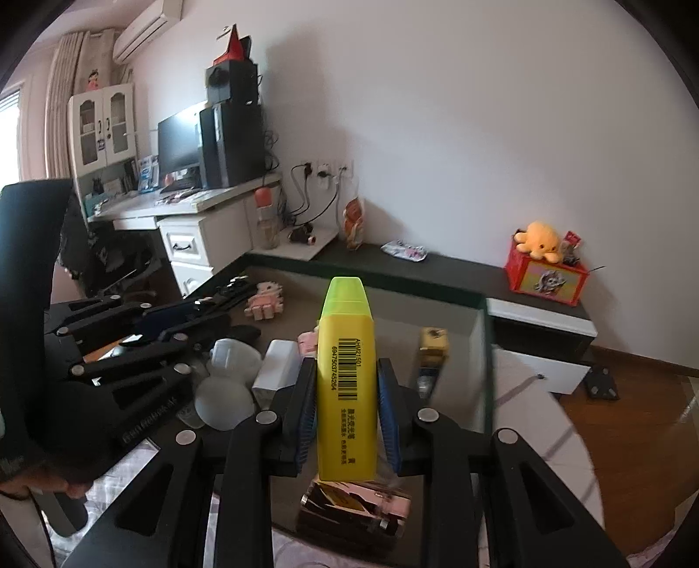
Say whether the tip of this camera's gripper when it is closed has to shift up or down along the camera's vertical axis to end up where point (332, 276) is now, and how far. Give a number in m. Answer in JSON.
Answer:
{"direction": "up", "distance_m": 0.061}

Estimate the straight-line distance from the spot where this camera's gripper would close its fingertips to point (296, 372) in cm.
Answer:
8.0

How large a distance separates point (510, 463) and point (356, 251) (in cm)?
114.1

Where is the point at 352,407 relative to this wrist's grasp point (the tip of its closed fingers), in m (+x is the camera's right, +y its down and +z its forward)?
(0.002, 0.005, -0.031)

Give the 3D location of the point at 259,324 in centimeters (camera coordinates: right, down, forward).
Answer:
(-9.2, 2.7, 28.4)

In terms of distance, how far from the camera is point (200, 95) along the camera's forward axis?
1.08 meters

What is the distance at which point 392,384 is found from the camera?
0.09 metres

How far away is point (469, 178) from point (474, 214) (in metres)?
0.15

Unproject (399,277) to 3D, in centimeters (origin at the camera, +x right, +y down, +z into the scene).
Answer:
(5.4, -2.2, 26.1)

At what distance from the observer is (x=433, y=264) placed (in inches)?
42.20

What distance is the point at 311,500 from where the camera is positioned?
0.349 feet

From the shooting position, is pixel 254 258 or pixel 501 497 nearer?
pixel 501 497

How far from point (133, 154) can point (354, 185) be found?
1924 mm

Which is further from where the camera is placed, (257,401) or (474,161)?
(474,161)

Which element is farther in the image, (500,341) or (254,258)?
(500,341)

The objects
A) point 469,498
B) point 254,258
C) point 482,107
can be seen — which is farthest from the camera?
point 482,107

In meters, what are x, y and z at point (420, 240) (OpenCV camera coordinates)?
(0.342, -0.264, 1.155)

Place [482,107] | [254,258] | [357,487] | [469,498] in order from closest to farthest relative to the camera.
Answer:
1. [469,498]
2. [357,487]
3. [254,258]
4. [482,107]

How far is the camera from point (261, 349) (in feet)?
0.83

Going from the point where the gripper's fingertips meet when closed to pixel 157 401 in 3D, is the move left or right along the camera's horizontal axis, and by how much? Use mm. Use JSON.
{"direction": "left", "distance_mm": 77}

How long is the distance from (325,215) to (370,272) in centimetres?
105.2

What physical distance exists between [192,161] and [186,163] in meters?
0.05

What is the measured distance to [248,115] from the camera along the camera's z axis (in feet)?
3.00

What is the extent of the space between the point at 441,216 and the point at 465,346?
950mm

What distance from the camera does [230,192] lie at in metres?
0.93

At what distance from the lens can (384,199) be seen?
111.7cm

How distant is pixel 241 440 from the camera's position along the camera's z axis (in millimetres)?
64
